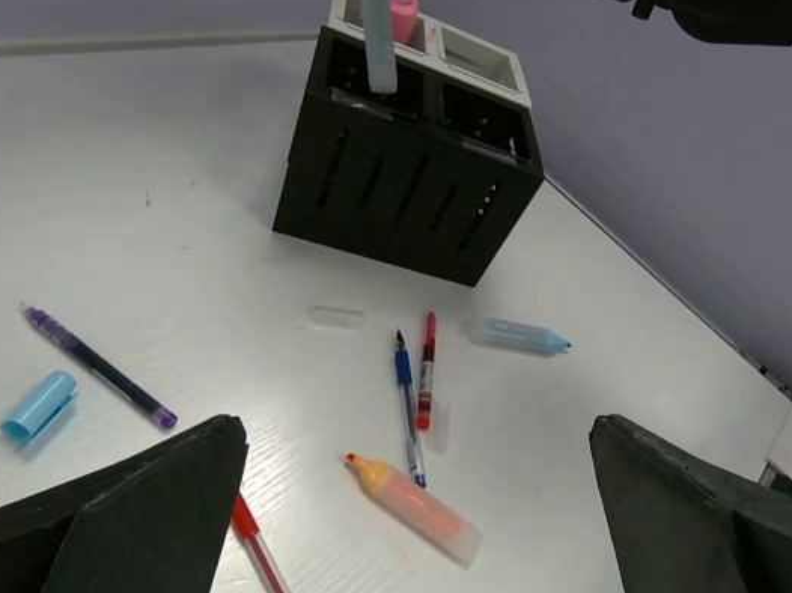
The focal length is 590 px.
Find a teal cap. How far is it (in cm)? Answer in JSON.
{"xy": [38, 413], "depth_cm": 31.1}
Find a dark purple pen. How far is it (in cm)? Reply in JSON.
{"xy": [45, 324], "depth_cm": 35.4}
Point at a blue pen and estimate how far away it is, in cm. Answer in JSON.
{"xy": [402, 364], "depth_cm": 45.0}
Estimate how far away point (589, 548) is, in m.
0.425
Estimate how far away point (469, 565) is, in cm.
37.8
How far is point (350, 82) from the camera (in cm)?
48.5
